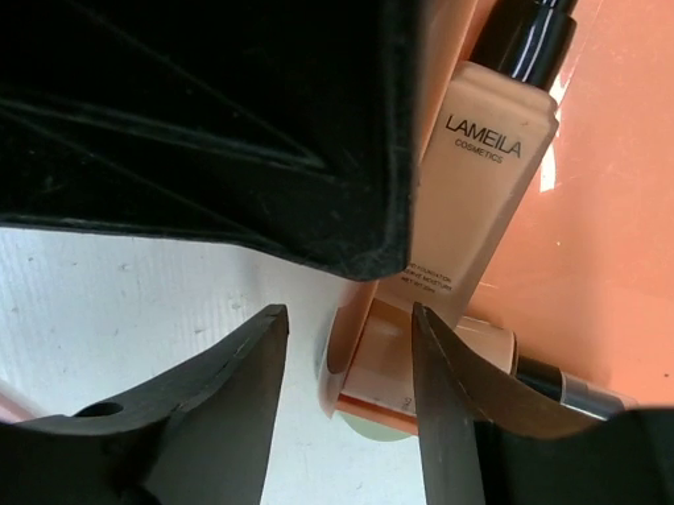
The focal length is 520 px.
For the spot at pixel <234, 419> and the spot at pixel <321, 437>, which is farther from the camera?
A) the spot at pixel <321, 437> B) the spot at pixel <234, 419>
A
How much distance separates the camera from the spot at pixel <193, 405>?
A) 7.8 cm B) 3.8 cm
A
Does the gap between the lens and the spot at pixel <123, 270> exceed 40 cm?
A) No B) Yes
A
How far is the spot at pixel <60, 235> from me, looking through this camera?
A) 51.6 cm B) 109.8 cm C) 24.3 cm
C
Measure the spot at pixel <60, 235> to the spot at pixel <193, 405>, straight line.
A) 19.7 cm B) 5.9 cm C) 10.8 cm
A
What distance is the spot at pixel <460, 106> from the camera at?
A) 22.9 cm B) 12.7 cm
B
